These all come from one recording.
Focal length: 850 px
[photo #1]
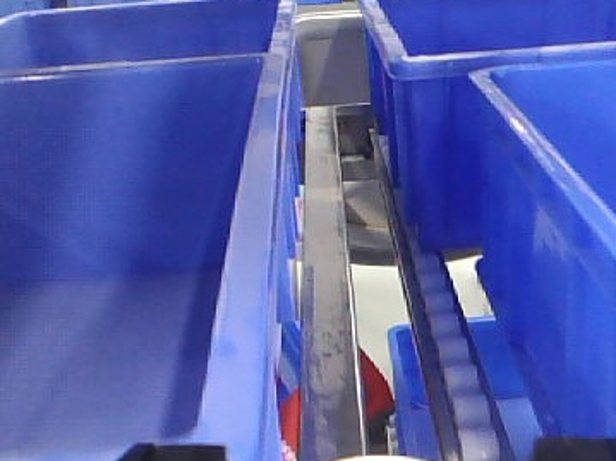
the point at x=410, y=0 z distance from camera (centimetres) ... 102.2
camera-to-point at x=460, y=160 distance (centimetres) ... 67.6
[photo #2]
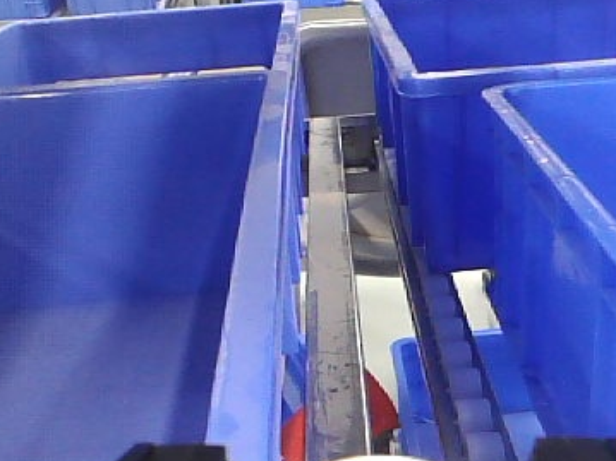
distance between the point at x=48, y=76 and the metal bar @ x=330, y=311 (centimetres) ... 53.8
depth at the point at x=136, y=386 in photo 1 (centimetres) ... 57.3
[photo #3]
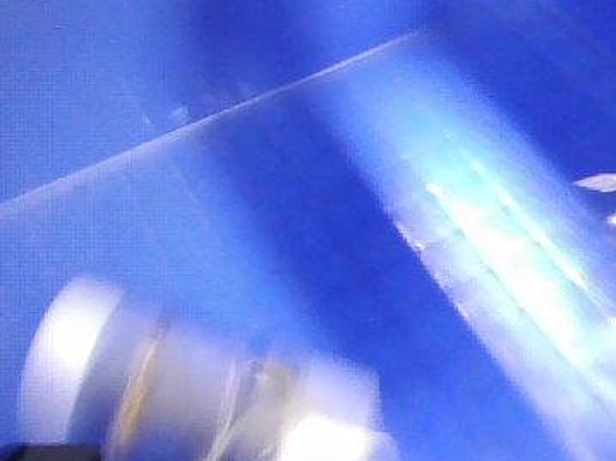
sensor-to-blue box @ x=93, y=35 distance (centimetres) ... 31.8
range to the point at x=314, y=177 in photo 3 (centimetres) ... 38.1
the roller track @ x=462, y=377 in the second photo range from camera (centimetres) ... 54.4
